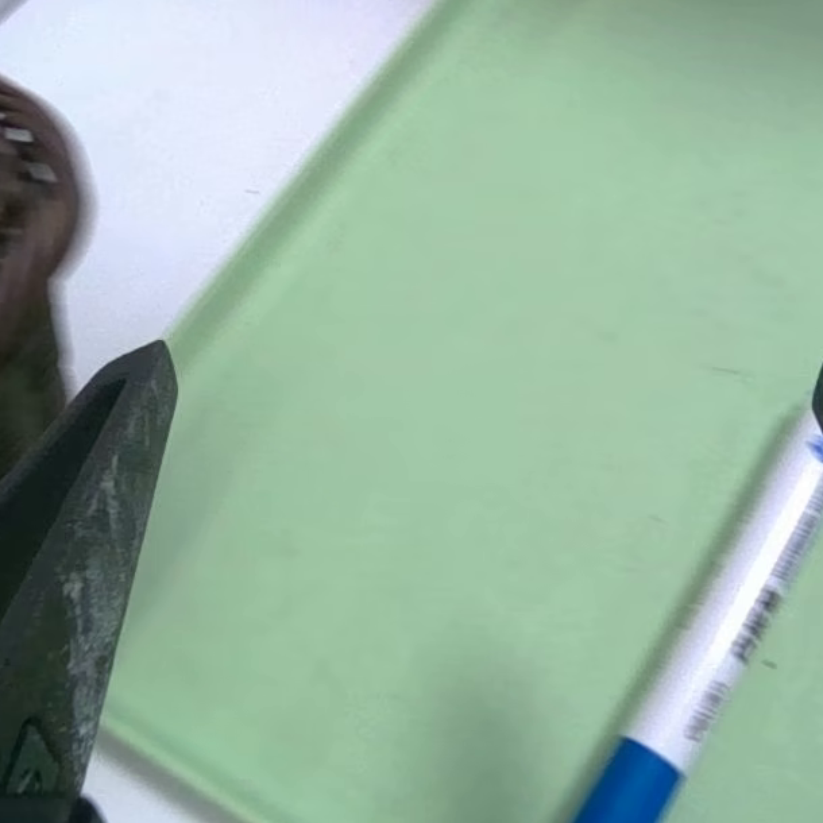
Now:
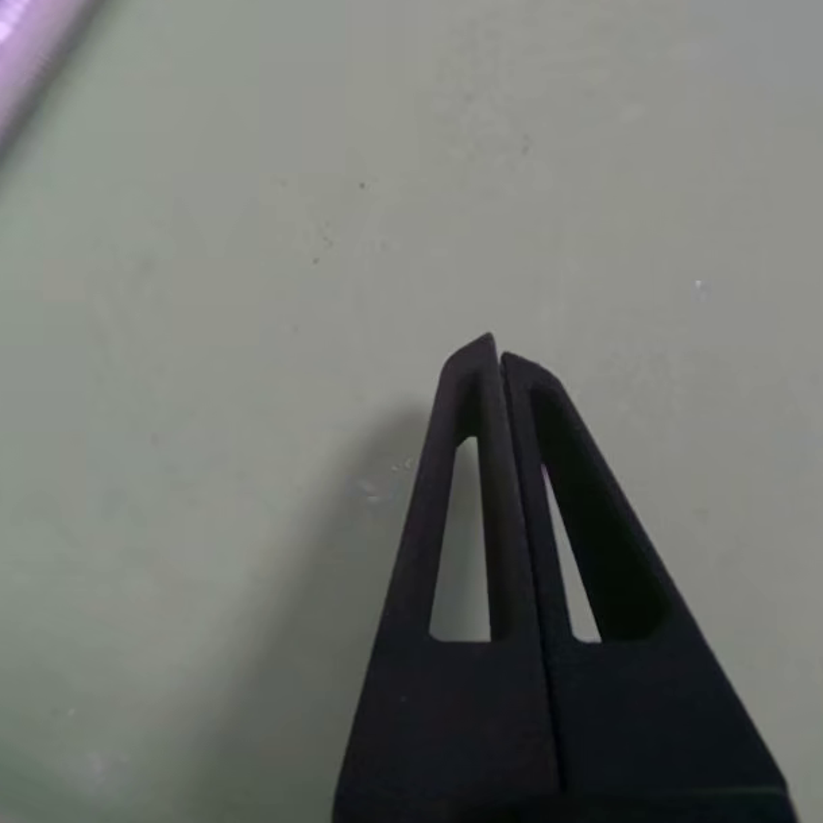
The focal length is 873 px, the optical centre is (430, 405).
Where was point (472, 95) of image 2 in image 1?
[730, 462]
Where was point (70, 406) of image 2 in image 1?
[463, 659]
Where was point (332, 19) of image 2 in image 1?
[633, 406]
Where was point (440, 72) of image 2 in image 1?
[707, 445]
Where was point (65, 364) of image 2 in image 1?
[460, 629]
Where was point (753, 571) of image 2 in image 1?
out of view
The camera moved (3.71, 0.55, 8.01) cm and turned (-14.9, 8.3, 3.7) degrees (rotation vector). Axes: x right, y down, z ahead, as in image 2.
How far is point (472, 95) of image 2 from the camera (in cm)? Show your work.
Same point in image 1: (730, 462)
Lens distortion: small
Without the rotation = (730, 462) rotated by (14.9, -8.3, -3.7) degrees = (594, 219)
Shift in y = 219 − 95 = 124 px
Pixels from centre = 219 − 405 = -186 px
Depth = (focal length × move down − pixels from centre × move ahead) ÷ shift = (873 × 0.55 − (-186) × 8.01) ÷ 124 = (480.15 − (-1489.86)) ÷ 124 = 1970.01 ÷ 124 = 15.9 cm
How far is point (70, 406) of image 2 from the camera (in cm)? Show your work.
Same point in image 1: (463, 659)
Lens distortion: small
Without the rotation = (463, 659) rotated by (14.9, -8.3, -3.7) degrees = (345, 427)
Shift in x = 345 − 70 = 275 px
Pixels from centre = 345 − 430 = -85 px
Depth = (focal length × move right − pixels from centre × move ahead) ÷ shift = (873 × 3.71 − (-85) × 8.01) ÷ 275 = (3238.83 − (-680.85)) ÷ 275 = 3919.68 ÷ 275 = 14.3 cm
